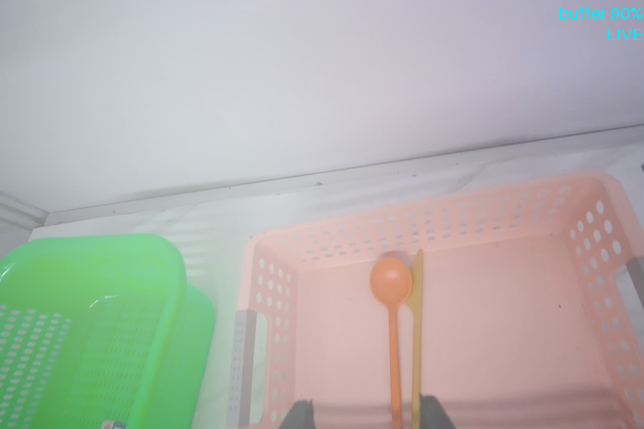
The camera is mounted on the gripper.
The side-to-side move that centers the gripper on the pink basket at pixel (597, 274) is 19 centimeters to the right.
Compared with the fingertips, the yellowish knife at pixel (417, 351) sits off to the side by 5 centimeters to the right.
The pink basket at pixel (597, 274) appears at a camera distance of 24 centimeters.
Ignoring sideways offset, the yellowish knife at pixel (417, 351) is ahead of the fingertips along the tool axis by 15 centimeters.
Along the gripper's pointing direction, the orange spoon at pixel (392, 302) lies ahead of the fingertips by 18 centimeters.
